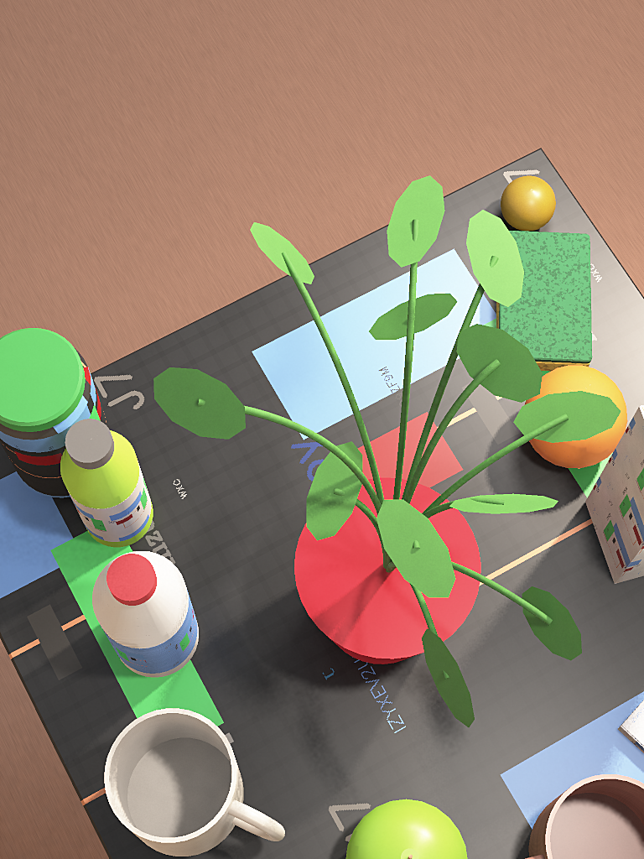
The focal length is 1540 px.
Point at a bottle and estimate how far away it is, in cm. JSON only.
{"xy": [106, 484], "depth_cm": 101.2}
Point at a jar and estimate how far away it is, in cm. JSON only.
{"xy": [42, 403], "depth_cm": 100.3}
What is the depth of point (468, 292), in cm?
120.2
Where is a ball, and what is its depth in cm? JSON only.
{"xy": [527, 203], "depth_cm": 118.3}
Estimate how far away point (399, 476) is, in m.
0.91
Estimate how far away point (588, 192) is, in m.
2.17
